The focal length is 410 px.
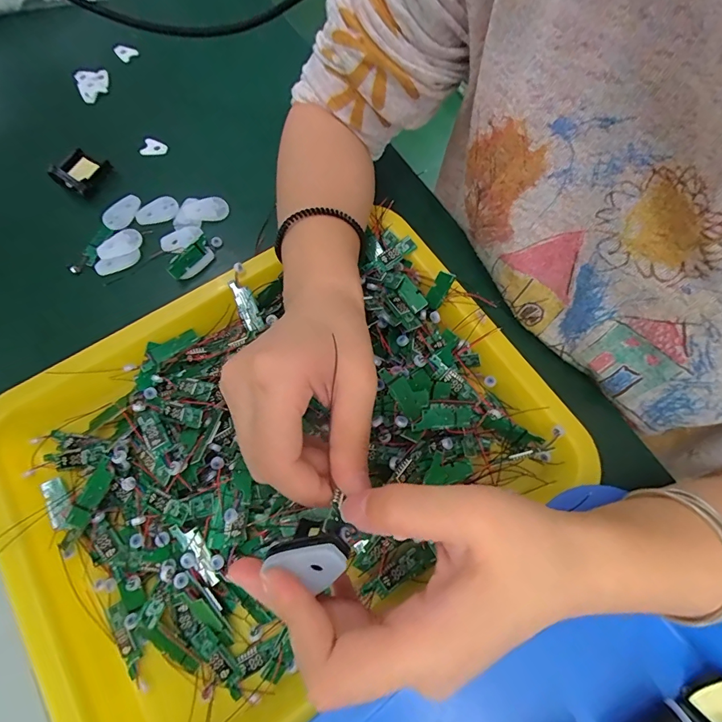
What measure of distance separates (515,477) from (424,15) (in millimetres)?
269

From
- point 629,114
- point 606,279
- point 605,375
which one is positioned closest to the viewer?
point 629,114

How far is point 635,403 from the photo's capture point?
0.275 metres

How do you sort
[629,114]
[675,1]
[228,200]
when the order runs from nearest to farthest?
[675,1], [629,114], [228,200]

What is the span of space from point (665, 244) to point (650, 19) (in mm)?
99

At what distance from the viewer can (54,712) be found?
8.62 inches

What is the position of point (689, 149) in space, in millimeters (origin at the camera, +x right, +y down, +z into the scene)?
(141, -91, 176)

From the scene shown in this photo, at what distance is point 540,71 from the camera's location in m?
0.191

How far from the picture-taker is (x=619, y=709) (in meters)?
0.241

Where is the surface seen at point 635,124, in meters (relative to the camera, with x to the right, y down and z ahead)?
(0.126, -0.109, 0.187)

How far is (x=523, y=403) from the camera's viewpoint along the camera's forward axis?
279 mm

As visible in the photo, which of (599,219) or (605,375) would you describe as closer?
(599,219)

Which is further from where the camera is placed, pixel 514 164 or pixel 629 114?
pixel 514 164

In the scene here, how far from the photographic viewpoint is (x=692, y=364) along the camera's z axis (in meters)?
0.231

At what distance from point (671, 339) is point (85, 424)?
1.226 feet

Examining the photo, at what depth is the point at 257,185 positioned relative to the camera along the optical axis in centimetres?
36.8

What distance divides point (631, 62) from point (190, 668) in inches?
14.92

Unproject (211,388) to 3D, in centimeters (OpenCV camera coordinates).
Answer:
(-9.8, 1.8, 26.8)

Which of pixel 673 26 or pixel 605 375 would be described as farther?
pixel 605 375

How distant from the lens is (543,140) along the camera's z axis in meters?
0.211

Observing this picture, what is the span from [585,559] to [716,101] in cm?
18.0

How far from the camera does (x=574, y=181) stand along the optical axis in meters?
0.222

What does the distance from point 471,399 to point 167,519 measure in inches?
8.05
